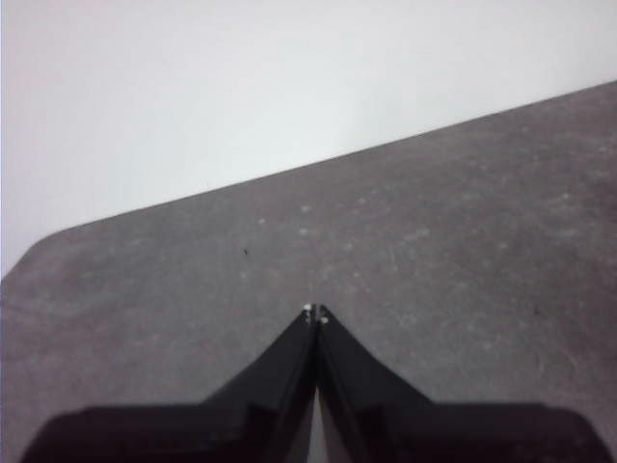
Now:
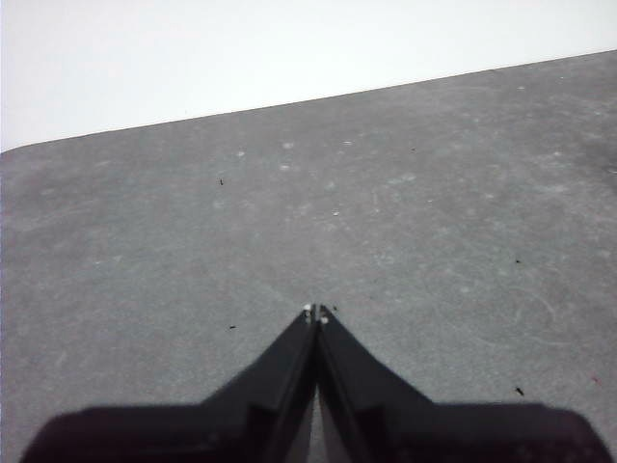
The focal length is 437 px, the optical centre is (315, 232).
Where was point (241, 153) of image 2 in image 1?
[262, 221]
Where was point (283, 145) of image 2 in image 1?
[301, 208]
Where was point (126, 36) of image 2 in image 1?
[150, 123]
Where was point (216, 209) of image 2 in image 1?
[243, 280]
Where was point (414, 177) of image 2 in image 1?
[428, 231]
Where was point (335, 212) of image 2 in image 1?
[356, 274]
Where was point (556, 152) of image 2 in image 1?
[565, 195]
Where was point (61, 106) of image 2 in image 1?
[94, 191]
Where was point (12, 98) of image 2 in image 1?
[49, 189]
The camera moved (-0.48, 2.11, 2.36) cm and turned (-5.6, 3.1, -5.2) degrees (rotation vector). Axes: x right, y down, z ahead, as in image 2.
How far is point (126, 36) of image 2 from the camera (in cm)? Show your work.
In image 1: (150, 123)
Lens distortion: small
With the camera's turn undone = (150, 123) rotated by (5.6, -3.1, 5.2) degrees = (130, 57)
Disparity in y = 57 - 36 = 21 px
Pixels from centre = 57 - 232 = -175 px
Depth = (focal length × move down - pixels from centre × move ahead) / disparity = (437 × 2.11 - (-175) × 2.36) / 21 = (922.07 - (-413)) / 21 = 1335.07 / 21 = 63.6 cm
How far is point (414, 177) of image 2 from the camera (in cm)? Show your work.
In image 1: (428, 231)
Lens distortion: small
With the camera's turn undone = (428, 231) rotated by (5.6, -3.1, 5.2) degrees = (405, 198)
Disparity in y = 198 - 177 = 21 px
Pixels from centre = 198 - 232 = -34 px
Depth = (focal length × move down - pixels from centre × move ahead) / disparity = (437 × 2.11 - (-34) × 2.36) / 21 = (922.07 - (-80.24)) / 21 = 1002.31 / 21 = 47.7 cm
